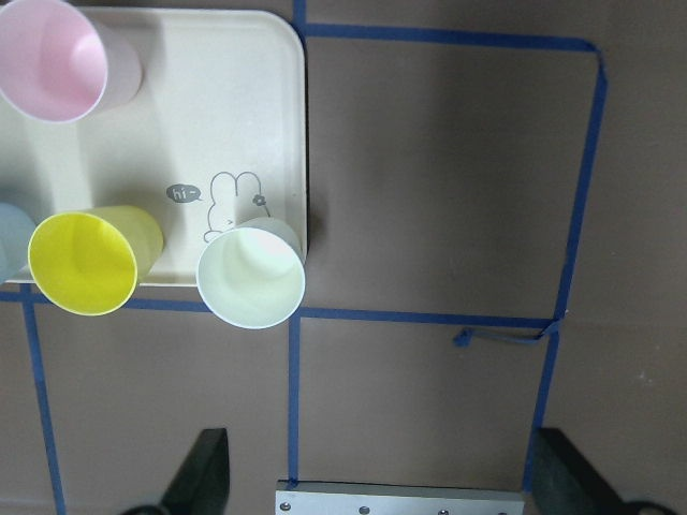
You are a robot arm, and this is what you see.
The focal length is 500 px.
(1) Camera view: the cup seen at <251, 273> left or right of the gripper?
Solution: left
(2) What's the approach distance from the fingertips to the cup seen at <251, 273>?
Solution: about 0.280 m
